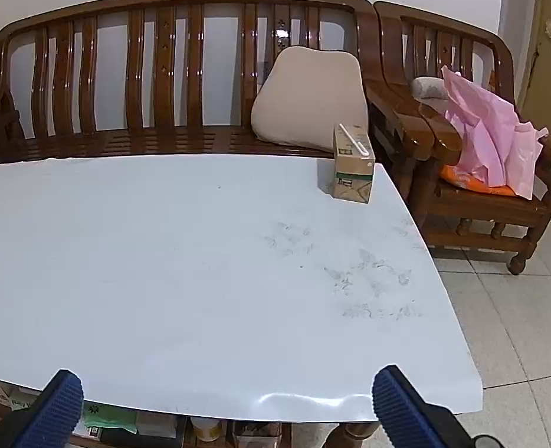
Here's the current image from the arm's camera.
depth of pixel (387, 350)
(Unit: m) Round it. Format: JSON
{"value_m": 0.32}

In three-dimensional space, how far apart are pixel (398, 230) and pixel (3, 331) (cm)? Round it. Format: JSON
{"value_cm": 51}

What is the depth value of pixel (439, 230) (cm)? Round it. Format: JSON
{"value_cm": 116}

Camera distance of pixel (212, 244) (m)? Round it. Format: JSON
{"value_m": 0.44}

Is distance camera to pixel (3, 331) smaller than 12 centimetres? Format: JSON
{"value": false}

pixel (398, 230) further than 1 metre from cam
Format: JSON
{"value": false}

